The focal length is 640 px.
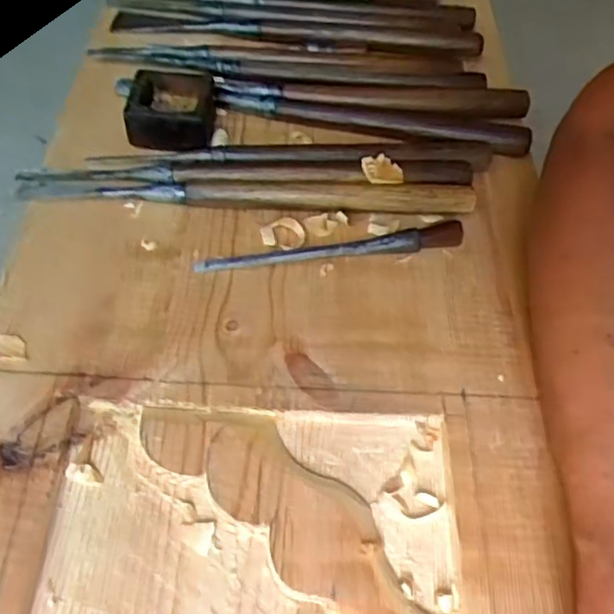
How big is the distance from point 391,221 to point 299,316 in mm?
84

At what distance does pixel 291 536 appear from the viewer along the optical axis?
0.263 meters

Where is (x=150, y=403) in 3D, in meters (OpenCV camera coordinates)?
(-0.072, 0.044, 0.297)

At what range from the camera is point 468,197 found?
1.184 feet

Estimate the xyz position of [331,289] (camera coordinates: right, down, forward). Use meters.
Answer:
(0.013, -0.009, 0.339)

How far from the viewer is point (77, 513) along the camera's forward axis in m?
0.270

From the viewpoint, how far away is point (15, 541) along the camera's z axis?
0.254m

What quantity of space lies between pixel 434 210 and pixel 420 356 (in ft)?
0.311

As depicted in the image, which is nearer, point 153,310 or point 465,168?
point 153,310

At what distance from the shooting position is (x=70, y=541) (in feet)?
0.862

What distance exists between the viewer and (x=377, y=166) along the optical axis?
1.193ft

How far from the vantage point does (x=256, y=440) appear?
0.288 metres

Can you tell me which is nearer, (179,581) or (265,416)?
(179,581)

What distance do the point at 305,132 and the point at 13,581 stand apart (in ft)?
0.962

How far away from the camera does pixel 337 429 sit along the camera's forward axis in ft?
0.991

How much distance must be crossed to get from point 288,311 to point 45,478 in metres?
0.136

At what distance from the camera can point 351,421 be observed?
303 millimetres

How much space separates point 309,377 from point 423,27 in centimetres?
29.9

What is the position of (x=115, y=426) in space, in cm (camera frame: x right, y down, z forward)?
(-8.7, 5.5, 29.4)

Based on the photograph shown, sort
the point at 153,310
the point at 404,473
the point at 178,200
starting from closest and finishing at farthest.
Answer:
the point at 404,473 < the point at 153,310 < the point at 178,200

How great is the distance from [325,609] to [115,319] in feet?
0.545

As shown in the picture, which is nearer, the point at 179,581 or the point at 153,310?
the point at 179,581

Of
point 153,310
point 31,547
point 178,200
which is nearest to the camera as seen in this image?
point 31,547
